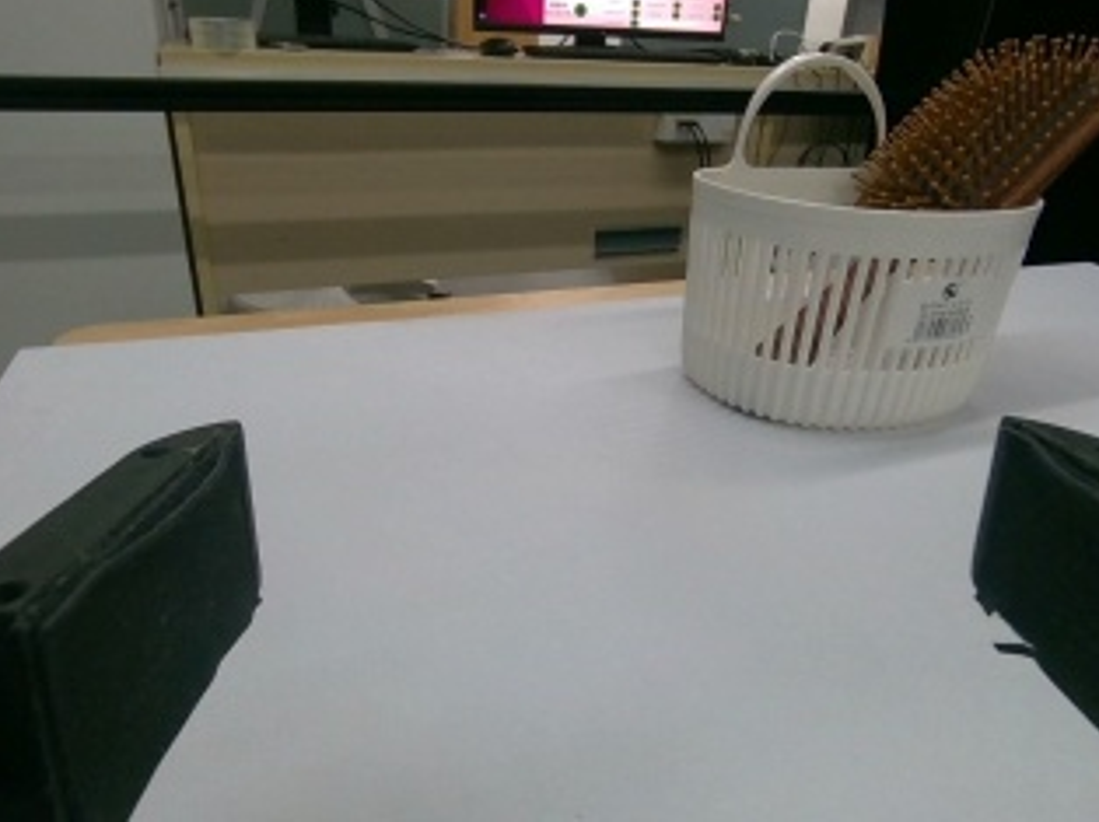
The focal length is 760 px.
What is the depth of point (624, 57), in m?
1.762
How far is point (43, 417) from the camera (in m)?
0.336
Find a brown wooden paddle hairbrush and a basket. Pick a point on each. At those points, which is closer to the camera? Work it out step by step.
Brown wooden paddle hairbrush: at (992, 134), depth ≈ 35.6 cm
Basket: at (845, 306), depth ≈ 31.9 cm
Depths: 31.9 < 35.6
Closer: basket
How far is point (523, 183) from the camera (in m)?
1.536
